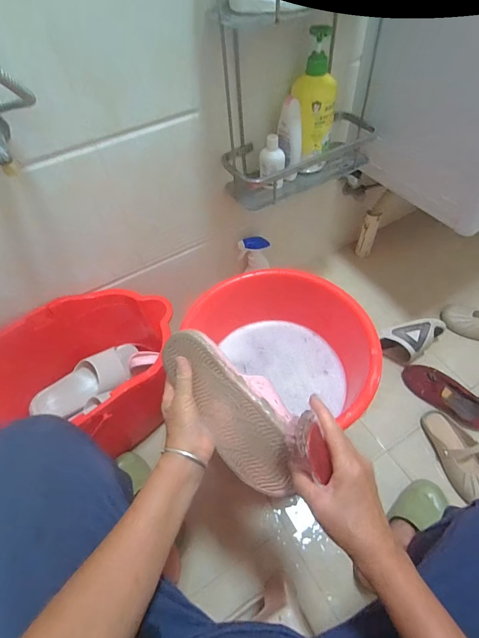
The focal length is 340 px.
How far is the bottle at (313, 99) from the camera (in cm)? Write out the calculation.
Edge pixels: (313, 24), (313, 173)
Actual size across the view ≈ 29.8 cm
Apparent size = 173 − 24 = 149 px
Distance from the camera = focal length × actual size ÷ apparent size = 340 × 29.8 ÷ 149 = 68.0 cm
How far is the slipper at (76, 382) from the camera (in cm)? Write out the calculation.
Edge pixels: (30, 415), (134, 346)
Actual size across the view ≈ 30.2 cm
Apparent size = √((134 − 30)² + (415 − 346)²) = 125 px
Distance from the camera = focal length × actual size ÷ apparent size = 340 × 30.2 ÷ 125 = 82.1 cm
